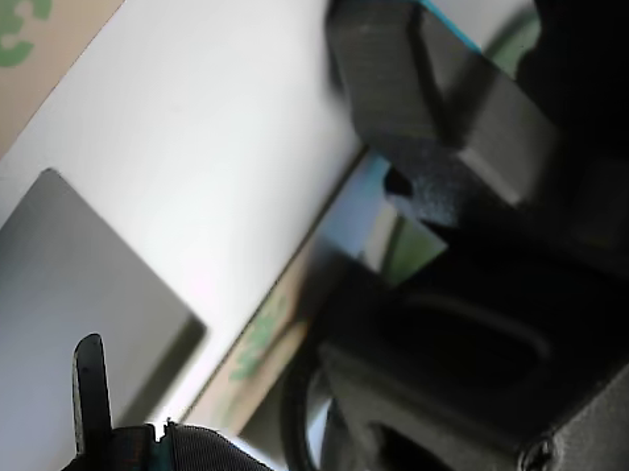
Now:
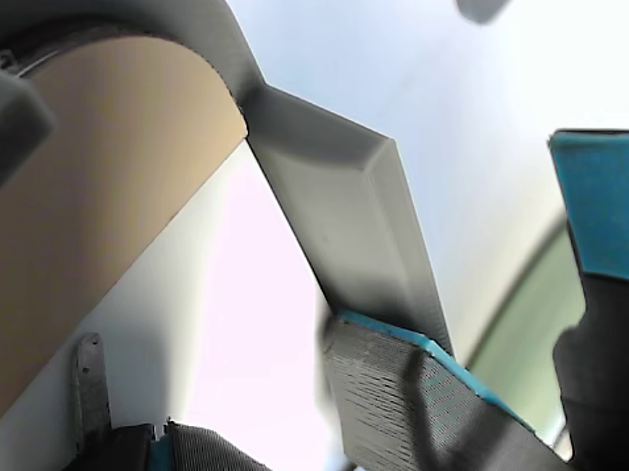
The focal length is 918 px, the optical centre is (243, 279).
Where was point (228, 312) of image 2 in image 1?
out of view
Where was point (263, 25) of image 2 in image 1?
out of view
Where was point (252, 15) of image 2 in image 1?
out of view
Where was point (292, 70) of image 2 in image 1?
out of view
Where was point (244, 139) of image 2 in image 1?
out of view
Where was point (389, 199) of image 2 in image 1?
out of view
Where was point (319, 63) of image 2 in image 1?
out of view
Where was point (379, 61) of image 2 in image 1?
out of view
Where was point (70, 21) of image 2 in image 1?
out of view
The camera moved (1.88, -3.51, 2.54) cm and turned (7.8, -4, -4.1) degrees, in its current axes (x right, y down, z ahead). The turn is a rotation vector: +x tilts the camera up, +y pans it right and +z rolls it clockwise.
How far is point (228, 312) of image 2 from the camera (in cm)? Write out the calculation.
In image 1: out of view, so can't triangulate
Depth by eye ≈ 13.1 cm
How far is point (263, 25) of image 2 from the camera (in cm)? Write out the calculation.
In image 1: out of view, so can't triangulate
Depth by eye ≈ 25.9 cm
